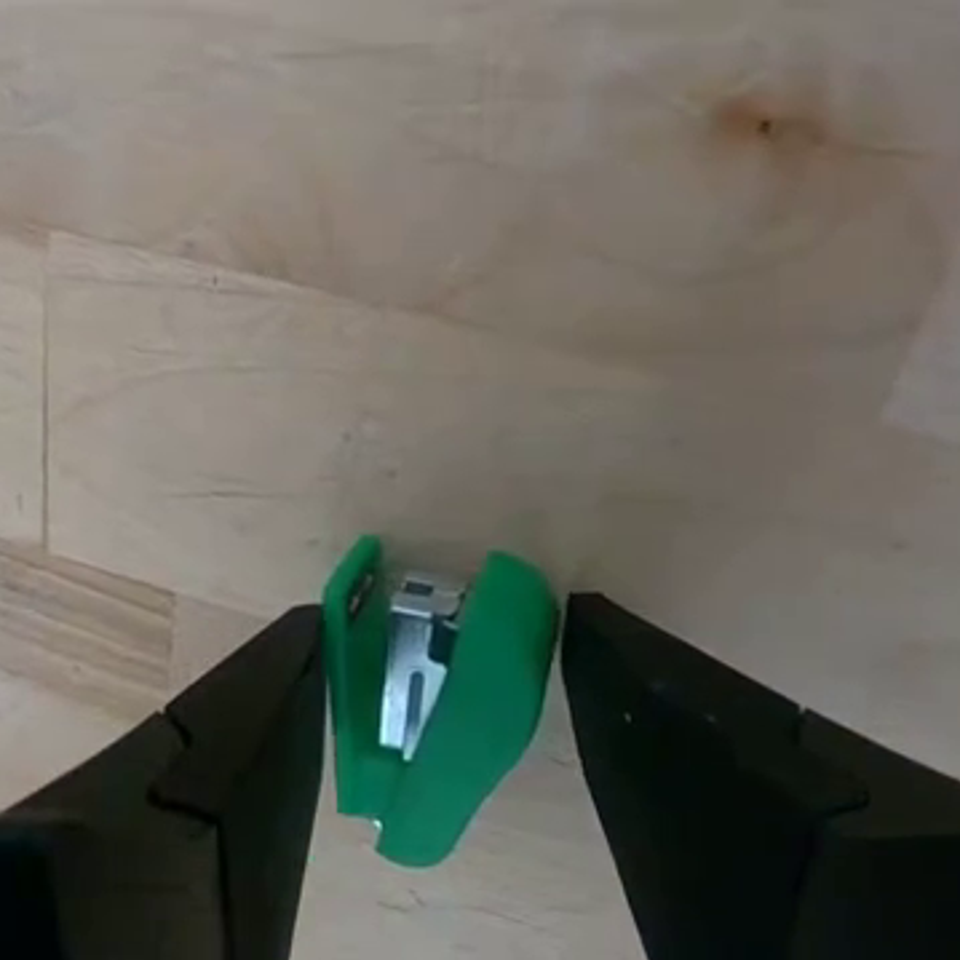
> gap between jaw tips and the small green stapler near [431, 701]? Measure in millimeters.
Approximately 17 mm.
